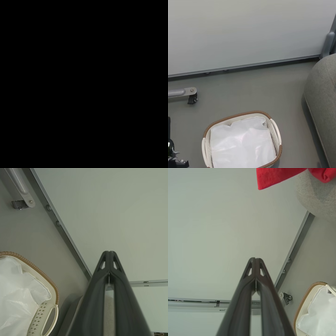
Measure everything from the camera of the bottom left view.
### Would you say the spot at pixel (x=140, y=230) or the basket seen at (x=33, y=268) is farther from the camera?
spot at pixel (x=140, y=230)

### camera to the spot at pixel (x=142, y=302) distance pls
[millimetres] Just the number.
957

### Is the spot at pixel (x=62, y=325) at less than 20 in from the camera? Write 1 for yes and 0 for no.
0

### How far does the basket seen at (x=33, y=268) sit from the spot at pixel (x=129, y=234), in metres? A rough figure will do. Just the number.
0.47

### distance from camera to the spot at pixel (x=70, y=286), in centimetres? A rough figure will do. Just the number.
80

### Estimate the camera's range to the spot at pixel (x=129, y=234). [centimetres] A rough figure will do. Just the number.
59

